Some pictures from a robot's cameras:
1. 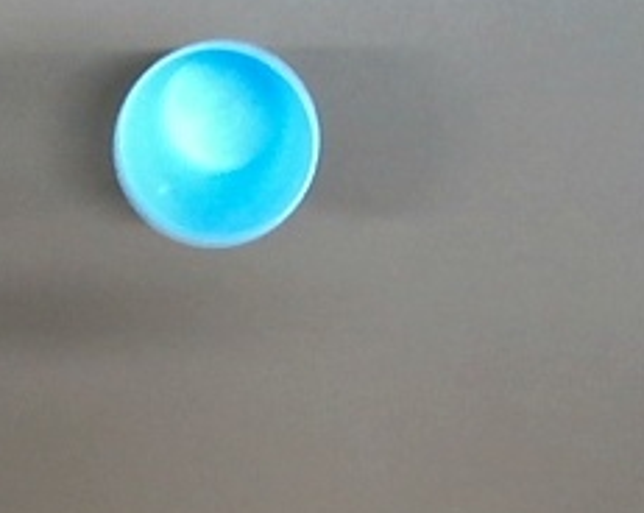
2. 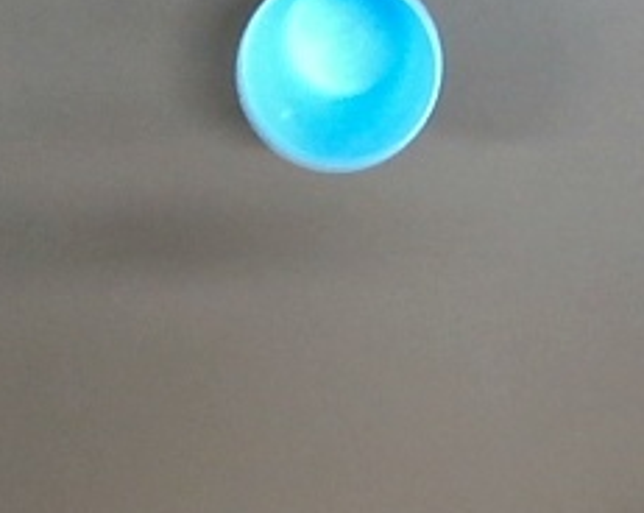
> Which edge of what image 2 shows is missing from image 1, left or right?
left
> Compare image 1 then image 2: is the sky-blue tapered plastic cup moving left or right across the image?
right
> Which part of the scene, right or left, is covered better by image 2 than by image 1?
left
